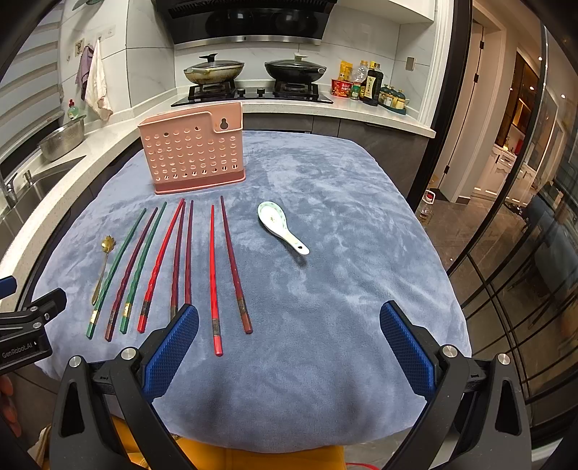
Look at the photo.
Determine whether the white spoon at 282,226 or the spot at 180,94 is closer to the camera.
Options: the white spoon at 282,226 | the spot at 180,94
the white spoon at 282,226
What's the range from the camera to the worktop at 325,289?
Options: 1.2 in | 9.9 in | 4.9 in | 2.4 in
9.9 in
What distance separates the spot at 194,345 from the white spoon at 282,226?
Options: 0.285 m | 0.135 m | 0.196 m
0.196 m
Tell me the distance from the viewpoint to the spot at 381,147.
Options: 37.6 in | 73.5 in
37.6 in
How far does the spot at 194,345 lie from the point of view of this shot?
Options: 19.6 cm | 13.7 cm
19.6 cm
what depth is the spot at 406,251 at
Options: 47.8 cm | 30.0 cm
30.0 cm
